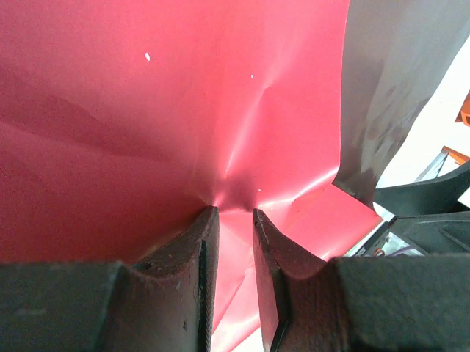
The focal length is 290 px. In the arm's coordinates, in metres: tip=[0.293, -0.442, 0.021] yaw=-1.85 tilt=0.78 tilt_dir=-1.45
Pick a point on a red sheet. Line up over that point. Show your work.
Red sheet: at (149, 111)
Spot straight below the gripper: (226, 206)
Error right in the image ≈ -0.032 m
Error up in the image ≈ 0.061 m
Image right, in the arm's axes = (cos(yaw), sin(yaw)) = (cos(-1.85), sin(-1.85)) = (-0.276, -0.961)
Image up, in the arm's axes = (-sin(yaw), cos(yaw)) = (0.961, -0.276)
Move = error right × image right + error up × image up = -0.032 × (-0.276, -0.961) + 0.061 × (0.961, -0.276) = (0.067, 0.014) m
Target = tip + move = (0.293, -0.442) + (0.067, 0.014) = (0.360, -0.428) m
Distance to move = √(0.067² + 0.014²) = 0.068 m
Lined up already (within 0.02 m)? 0.068 ≥ 0.02, so no
